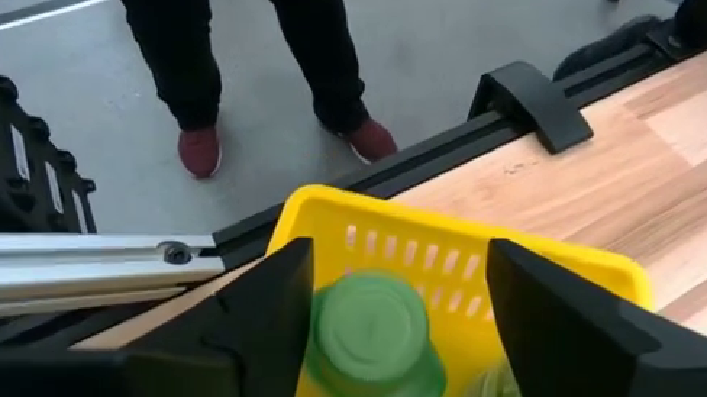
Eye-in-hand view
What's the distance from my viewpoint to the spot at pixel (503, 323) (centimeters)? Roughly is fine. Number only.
10
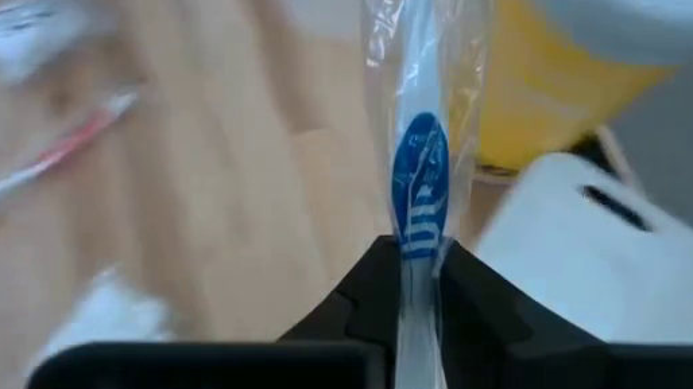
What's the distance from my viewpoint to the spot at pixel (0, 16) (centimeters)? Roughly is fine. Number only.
35
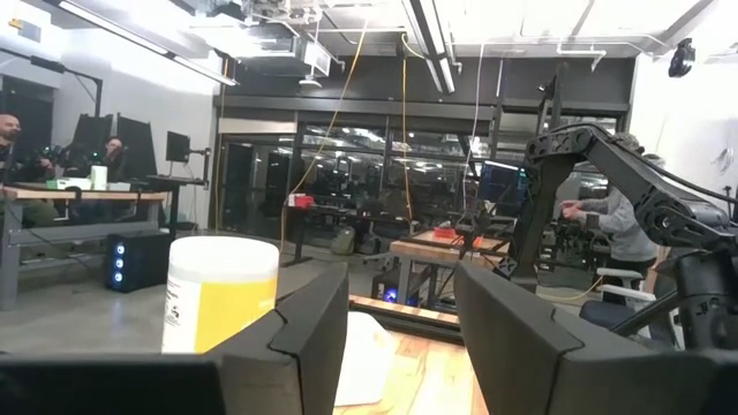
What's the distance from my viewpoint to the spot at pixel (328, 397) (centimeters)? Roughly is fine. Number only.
8
